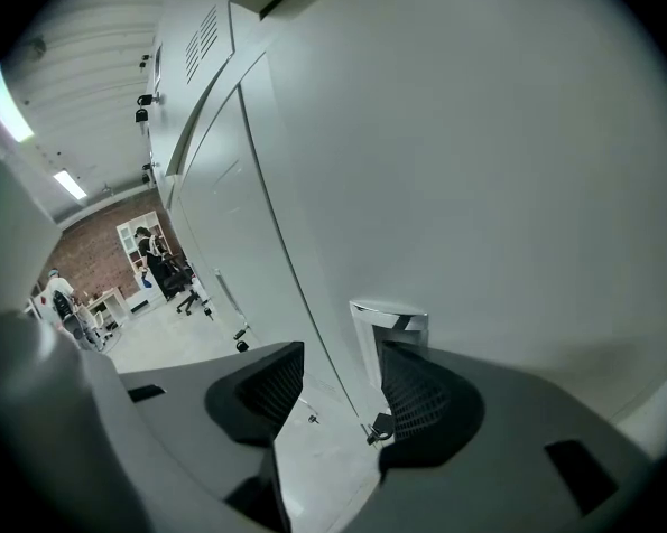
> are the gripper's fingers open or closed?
open, with nothing between them
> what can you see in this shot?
there's a gripper, big pale cabinet-like panels with a handle, a brick wall, a shelf, a desk, chairs, ceiling lights and a couple of people in the background.
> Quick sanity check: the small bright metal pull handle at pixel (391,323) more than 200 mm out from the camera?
No.
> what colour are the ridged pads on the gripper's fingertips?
the ridged pads are black.
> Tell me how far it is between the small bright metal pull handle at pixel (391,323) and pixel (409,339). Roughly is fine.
29 mm.
